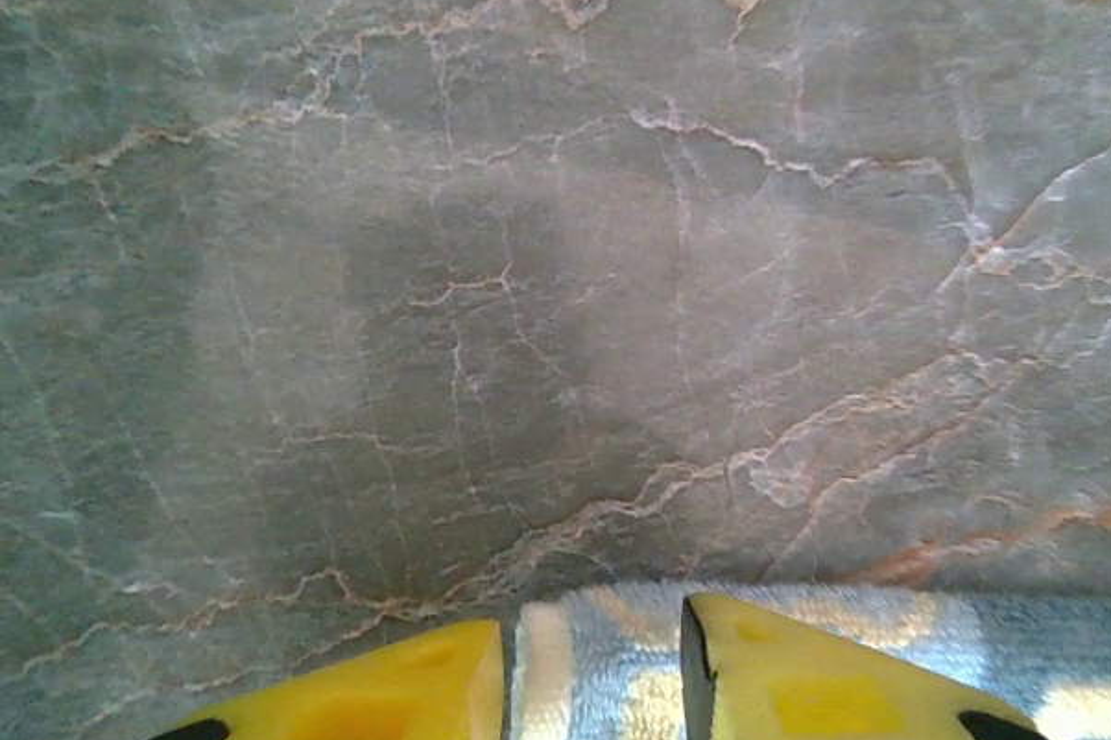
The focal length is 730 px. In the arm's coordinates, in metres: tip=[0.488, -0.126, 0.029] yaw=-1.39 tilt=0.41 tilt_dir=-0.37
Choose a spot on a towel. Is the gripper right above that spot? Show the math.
Towel: pixel (1089, 667)
Going straight down, the gripper lands at: (575, 599)
Error right in the image ≈ 0.080 m
Error up in the image ≈ -0.017 m
Image right, in the arm's axes = (cos(yaw), sin(yaw)) = (cos(-1.39), sin(-1.39)) = (0.180, -0.984)
Image up, in the arm's axes = (-sin(yaw), cos(yaw)) = (0.984, 0.180)
Move = error right × image right + error up × image up = 0.080 × (0.180, -0.984) + (-0.017) × (0.984, 0.180) = (-0.002, -0.082) m
Target = tip + move = (0.488, -0.126) + (-0.002, -0.082) = (0.486, -0.208) m
Distance to move = √((-0.002)² + (-0.082)²) = 0.082 m
Lined up (within 0.02 m)? 0.082 ≥ 0.02, so no
